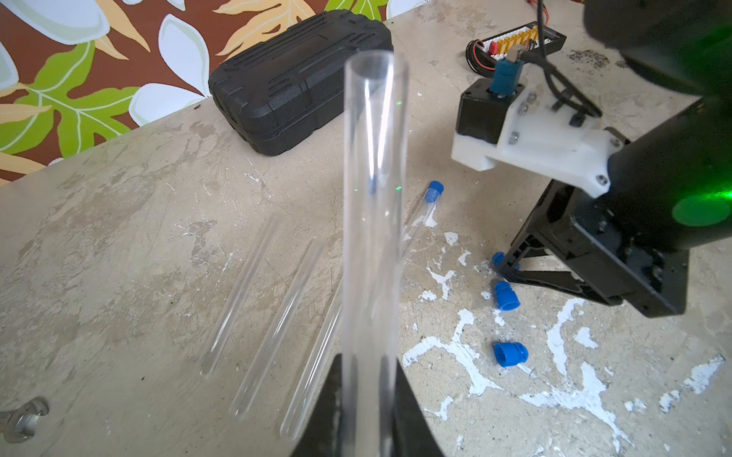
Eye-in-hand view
Input: Who's farther from the camera here, the spot at pixel (515, 352) or the spot at pixel (548, 170)?
Output: The spot at pixel (515, 352)
Input: Who's farther from the camera here, the spot at pixel (606, 213) or the spot at pixel (333, 155)?
Output: The spot at pixel (333, 155)
Input: Who's farther from the camera here, the spot at pixel (194, 263) or the spot at pixel (652, 231)?
Output: The spot at pixel (194, 263)
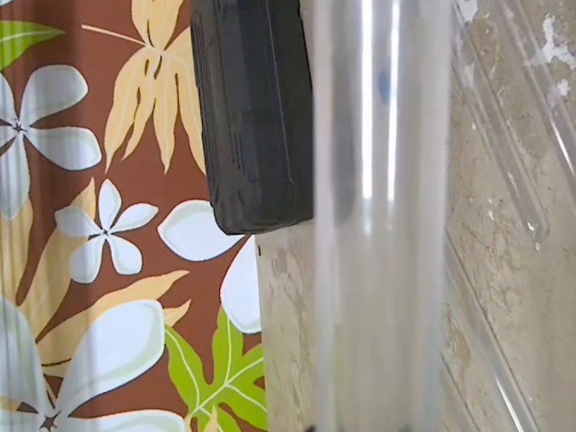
Input: Who's farther from the camera here, the spot at pixel (98, 11) or the spot at pixel (488, 59)?
Output: The spot at pixel (98, 11)
Input: Who's farther from the camera here, the spot at pixel (97, 201) or the spot at pixel (568, 225)?
Output: The spot at pixel (97, 201)
Input: Who's farther from the camera here, the spot at pixel (555, 145) or the spot at pixel (299, 331)?
Output: The spot at pixel (299, 331)
